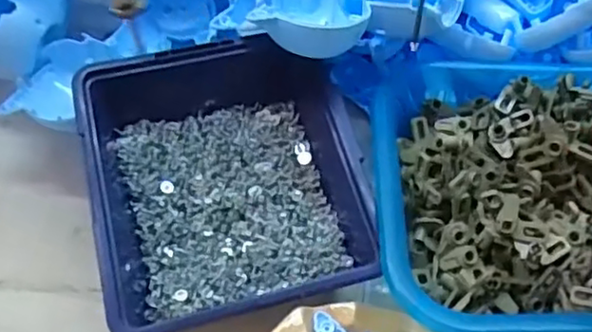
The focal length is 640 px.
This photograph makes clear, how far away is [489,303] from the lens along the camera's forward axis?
1.111 ft

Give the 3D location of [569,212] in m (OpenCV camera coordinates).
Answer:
(0.157, 0.027, 0.362)

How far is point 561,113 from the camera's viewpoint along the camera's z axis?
0.381m

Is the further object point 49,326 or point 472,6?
point 472,6

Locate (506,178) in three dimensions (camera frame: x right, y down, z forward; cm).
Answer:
(12.3, 0.8, 36.9)

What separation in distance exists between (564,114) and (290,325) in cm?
20.9

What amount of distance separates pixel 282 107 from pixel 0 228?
190 millimetres

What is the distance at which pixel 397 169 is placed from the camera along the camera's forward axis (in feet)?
1.218

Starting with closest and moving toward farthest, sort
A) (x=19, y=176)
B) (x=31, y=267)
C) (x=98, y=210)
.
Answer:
(x=98, y=210) → (x=31, y=267) → (x=19, y=176)

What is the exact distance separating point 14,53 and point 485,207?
310 mm

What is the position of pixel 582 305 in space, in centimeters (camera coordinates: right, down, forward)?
(14.6, 7.2, 32.2)

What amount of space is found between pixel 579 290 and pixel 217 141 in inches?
8.87

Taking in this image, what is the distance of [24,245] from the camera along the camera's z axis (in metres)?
0.403

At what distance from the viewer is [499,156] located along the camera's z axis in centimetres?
37.5

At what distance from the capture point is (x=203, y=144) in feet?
1.326

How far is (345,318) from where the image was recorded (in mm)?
319

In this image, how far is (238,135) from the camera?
1.338 ft

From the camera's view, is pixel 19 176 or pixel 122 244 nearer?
pixel 122 244

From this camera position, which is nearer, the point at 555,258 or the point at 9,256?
the point at 555,258

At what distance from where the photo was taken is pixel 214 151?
403 millimetres

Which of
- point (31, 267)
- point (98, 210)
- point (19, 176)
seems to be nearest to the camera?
point (98, 210)

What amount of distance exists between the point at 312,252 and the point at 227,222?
0.055 metres

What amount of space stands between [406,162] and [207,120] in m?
0.127
